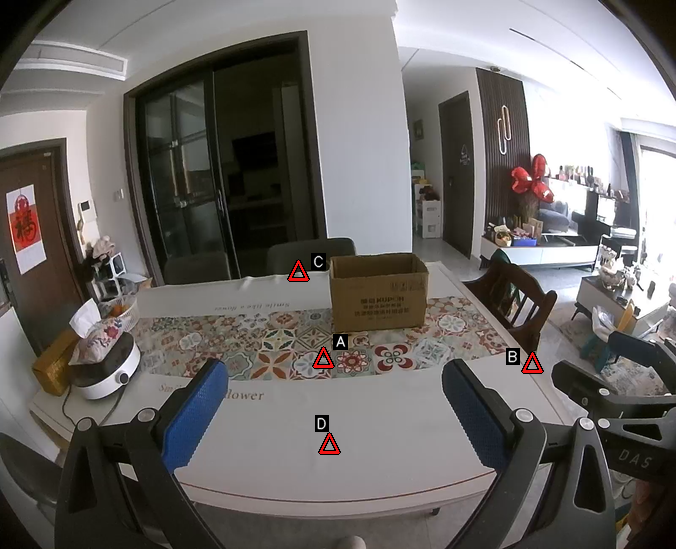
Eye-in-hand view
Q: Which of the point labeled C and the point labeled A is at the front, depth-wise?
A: the point labeled A
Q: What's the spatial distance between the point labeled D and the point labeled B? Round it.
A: 47 centimeters
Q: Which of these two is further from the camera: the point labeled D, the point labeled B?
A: the point labeled B
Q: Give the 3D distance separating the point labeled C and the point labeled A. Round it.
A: 54 centimeters
